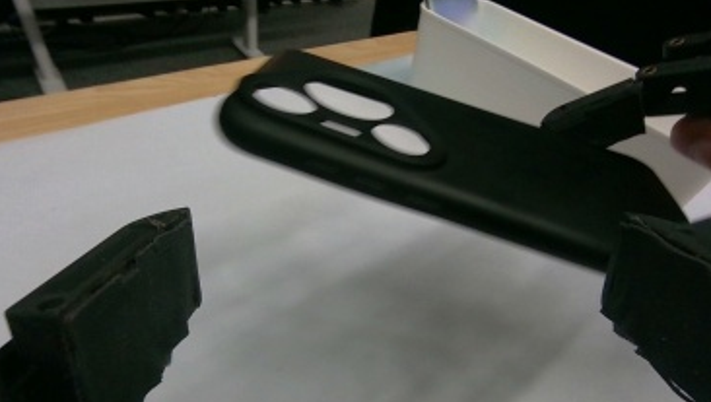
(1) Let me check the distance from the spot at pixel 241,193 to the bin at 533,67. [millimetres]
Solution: 241
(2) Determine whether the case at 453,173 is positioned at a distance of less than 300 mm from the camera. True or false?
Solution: true
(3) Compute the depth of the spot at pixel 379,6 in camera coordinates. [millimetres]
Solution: 1490
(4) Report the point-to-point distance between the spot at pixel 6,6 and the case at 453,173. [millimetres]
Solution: 1790
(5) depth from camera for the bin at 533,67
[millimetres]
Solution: 324
